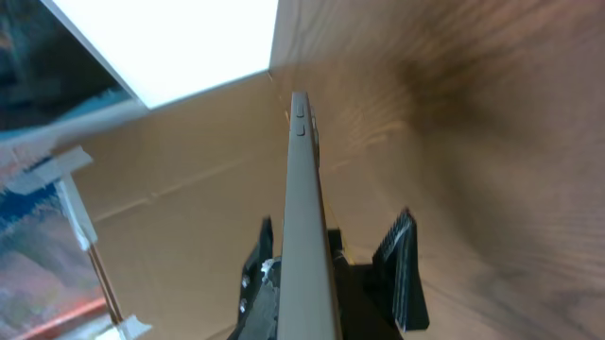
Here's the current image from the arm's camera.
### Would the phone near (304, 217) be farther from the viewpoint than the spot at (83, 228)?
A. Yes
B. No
B

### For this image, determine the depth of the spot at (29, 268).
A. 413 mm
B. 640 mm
B

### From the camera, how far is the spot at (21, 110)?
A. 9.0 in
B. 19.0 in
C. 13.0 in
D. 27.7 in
D

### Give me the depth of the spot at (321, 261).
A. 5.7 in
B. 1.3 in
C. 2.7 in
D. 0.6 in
C

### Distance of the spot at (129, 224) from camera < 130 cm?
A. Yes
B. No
A

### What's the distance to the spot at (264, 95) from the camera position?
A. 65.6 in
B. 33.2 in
B

